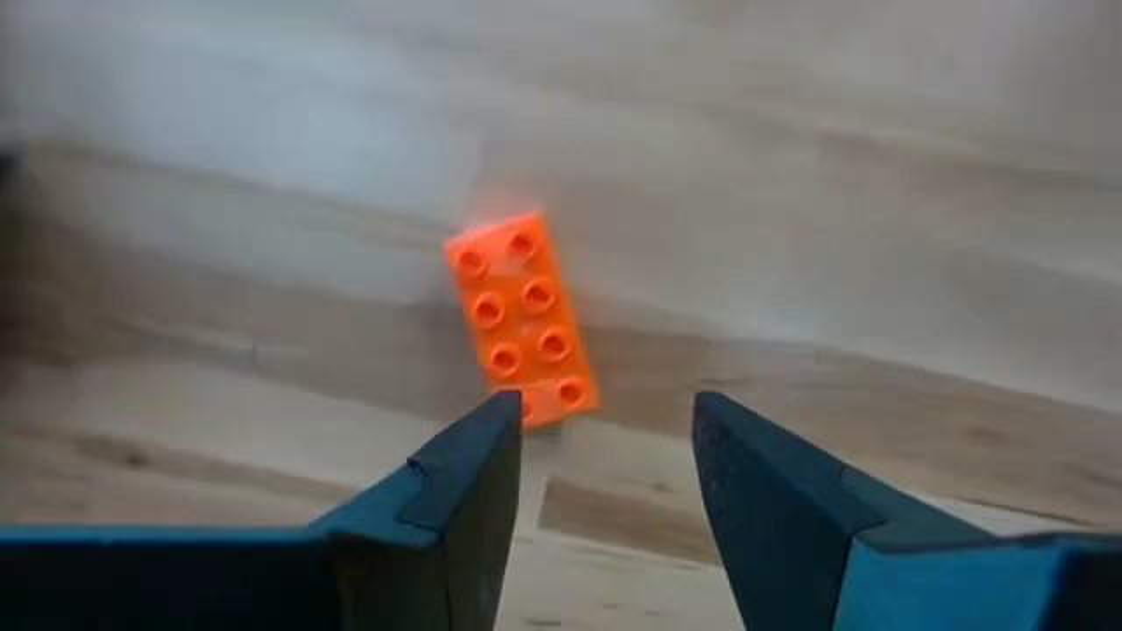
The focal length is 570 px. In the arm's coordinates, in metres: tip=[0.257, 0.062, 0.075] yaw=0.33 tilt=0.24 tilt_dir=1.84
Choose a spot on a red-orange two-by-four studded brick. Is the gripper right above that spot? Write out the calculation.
Red-orange two-by-four studded brick: pixel (521, 318)
Going straight down, the gripper lands at: (592, 351)
Gap right in the image: about -0.023 m
Gap up in the image: about 0.013 m
Image right, in the arm's axes = (cos(yaw), sin(yaw)) = (cos(0.33), sin(0.33)) = (0.946, 0.324)
Image up, in the arm's axes = (-sin(yaw), cos(yaw)) = (-0.324, 0.946)
Move = gap right * image right + gap up * image up = -0.023 * (0.946, 0.324) + 0.013 * (-0.324, 0.946) = (-0.026, 0.005) m
New position = tip + move = (0.257, 0.062) + (-0.026, 0.005) = (0.231, 0.067) m
Length of the move = sqrt((-0.026)^2 + 0.005^2) = 0.026 m
Lined up (within 0.02 m)? 0.026 >= 0.02, so no
